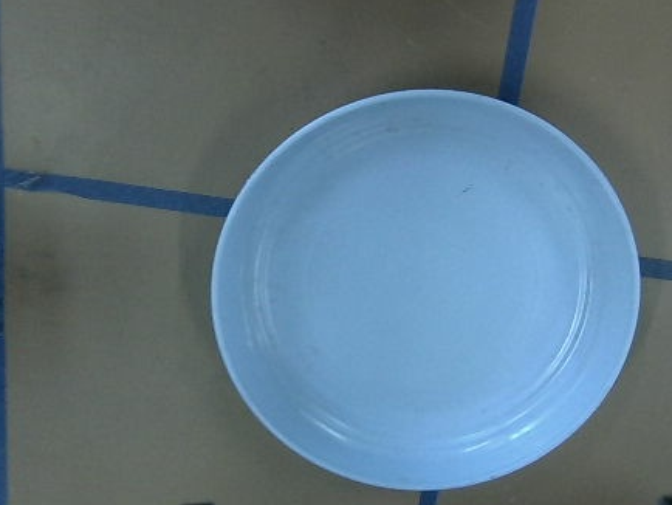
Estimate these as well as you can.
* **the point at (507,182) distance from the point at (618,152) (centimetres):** 5.4
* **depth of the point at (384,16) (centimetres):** 32.2
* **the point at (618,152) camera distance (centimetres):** 33.1
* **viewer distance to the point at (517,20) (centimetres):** 31.8
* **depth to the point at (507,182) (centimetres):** 33.3
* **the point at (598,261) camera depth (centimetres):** 33.2
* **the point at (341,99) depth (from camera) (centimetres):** 33.5
